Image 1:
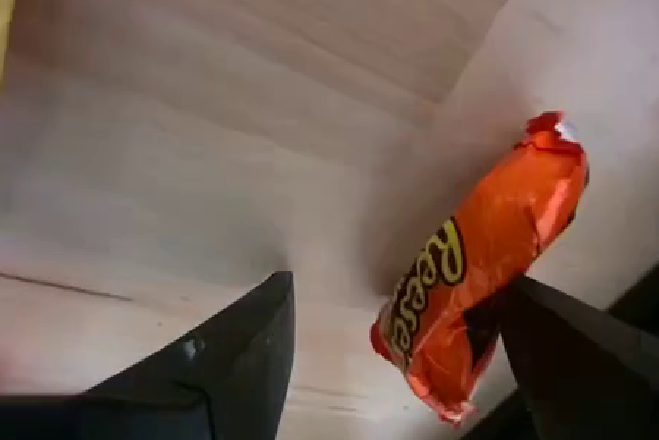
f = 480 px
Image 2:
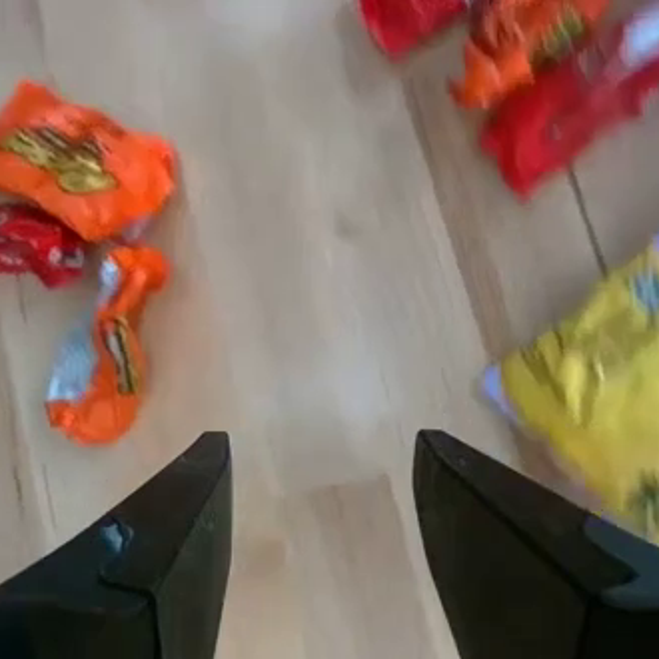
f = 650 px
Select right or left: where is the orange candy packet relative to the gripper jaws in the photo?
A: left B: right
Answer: A
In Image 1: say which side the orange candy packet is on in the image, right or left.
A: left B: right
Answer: B
